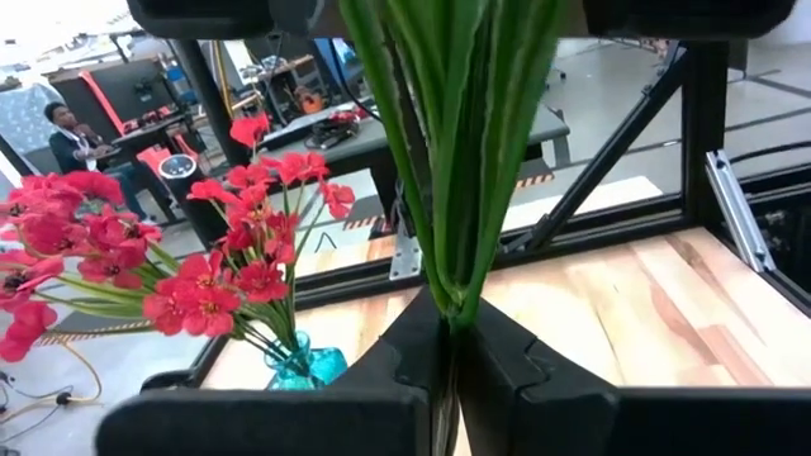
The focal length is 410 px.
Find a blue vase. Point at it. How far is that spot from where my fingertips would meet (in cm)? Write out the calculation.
Where the fingertips would meet: at (447, 303), depth ≈ 11.0 cm
Blue vase: at (311, 367), depth ≈ 40.3 cm
Forward = object depth - fingertip depth = 40.3 - 11.0 = 29.3 cm
Right of the fingertips ≈ -10.7 cm
Down from the fingertips ≈ 11.5 cm
Total distance = sqrt(forward^2 + right^2 + down^2) = sqrt(29.3^2 + (-10.7)^2 + 11.5^2) = 33.2 cm
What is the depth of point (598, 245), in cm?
58.0
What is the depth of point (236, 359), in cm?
61.2
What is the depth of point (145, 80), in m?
3.493
